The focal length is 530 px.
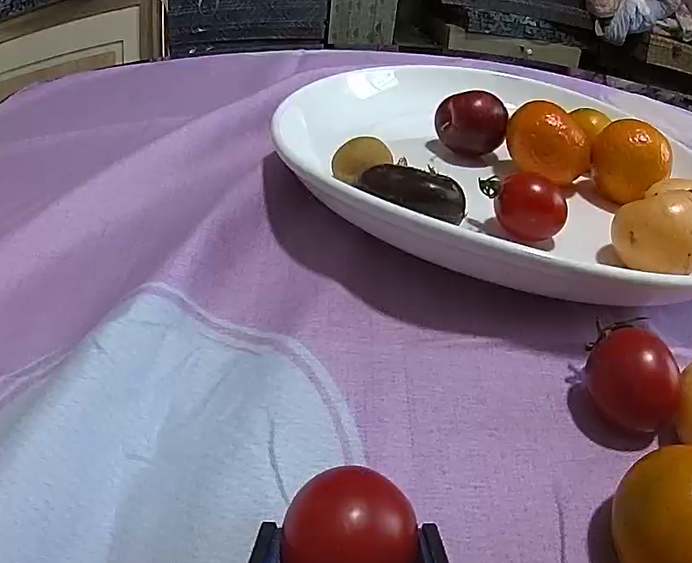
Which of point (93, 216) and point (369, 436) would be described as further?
point (93, 216)

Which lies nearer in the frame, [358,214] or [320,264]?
[358,214]

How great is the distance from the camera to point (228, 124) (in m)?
0.31

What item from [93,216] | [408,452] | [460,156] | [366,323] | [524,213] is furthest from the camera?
[460,156]

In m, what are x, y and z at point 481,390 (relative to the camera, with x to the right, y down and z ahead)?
(0.044, 0.034, 0.164)

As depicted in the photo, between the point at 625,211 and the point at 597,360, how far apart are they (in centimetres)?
8.3

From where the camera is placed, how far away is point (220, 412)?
0.15 meters

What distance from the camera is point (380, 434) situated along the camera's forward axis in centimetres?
15.0

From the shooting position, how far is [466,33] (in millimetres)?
1194

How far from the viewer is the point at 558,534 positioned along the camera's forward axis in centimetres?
12.3

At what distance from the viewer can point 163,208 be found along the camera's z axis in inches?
9.99

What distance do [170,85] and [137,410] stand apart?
399 millimetres

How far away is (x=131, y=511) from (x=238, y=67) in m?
0.47

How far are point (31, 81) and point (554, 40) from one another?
1291 mm

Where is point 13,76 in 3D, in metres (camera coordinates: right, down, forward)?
(-0.815, -0.569, 1.074)

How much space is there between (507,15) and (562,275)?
125.6 centimetres

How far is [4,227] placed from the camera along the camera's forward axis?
0.26 metres

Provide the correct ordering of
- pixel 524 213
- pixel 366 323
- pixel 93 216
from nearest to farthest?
pixel 366 323 → pixel 524 213 → pixel 93 216

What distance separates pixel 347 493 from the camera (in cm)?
10.2

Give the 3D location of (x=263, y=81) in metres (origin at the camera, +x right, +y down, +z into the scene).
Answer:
(-0.073, -0.185, 0.453)

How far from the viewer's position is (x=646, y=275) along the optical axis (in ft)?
0.51

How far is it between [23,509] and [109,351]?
0.06 metres

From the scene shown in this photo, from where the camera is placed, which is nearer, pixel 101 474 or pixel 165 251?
pixel 101 474
